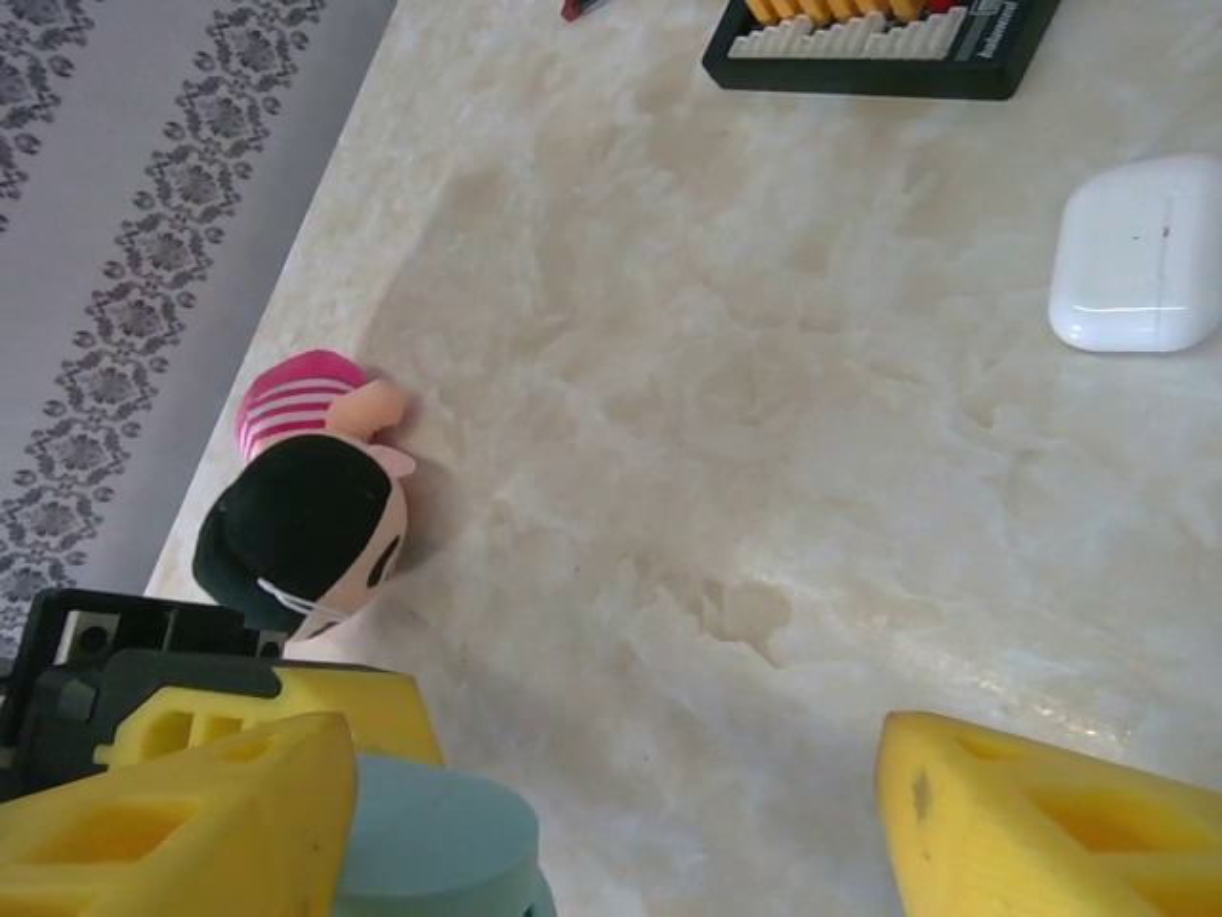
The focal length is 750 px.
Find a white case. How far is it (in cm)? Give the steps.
Pixel: (1137, 249)
Opposite edges: (1135, 163), (1135, 352)
Apparent size = 352 − 163 = 189 px
Real size ≈ 5.8 cm
Distance from the camera = focal length × real size ÷ apparent size = 750 × 5.8 ÷ 189 = 23.0 cm
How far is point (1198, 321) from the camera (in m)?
0.208
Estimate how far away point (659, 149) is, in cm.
38.2
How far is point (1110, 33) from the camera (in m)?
0.258
